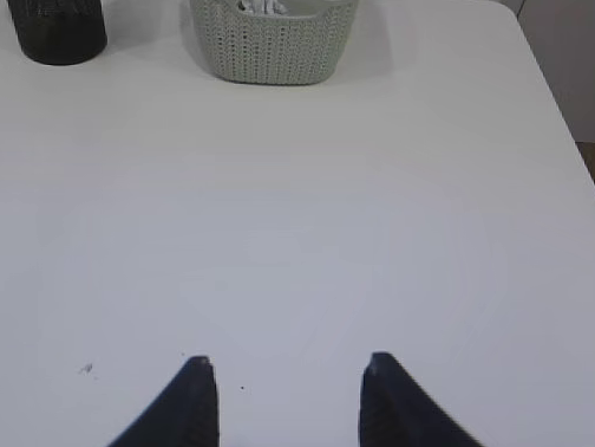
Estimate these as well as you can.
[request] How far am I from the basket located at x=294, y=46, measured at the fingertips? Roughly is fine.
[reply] around 44 cm
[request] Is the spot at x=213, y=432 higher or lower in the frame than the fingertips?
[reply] lower
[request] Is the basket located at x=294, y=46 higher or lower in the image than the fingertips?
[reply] higher
